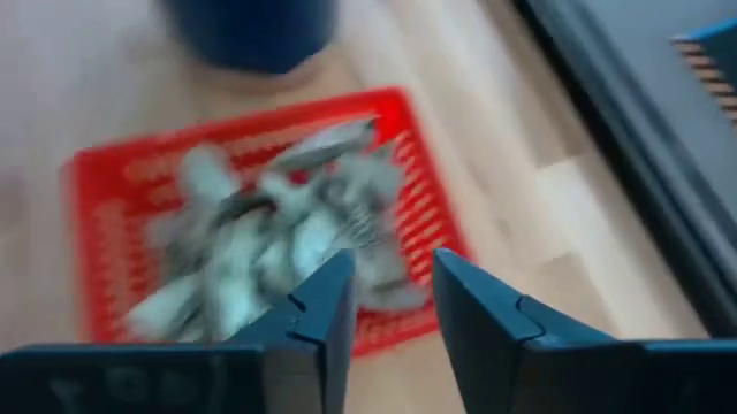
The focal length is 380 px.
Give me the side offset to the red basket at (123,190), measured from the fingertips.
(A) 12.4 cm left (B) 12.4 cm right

A

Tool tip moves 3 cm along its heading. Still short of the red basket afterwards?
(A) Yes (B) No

A

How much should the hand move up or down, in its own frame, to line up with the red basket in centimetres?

0.1 cm up

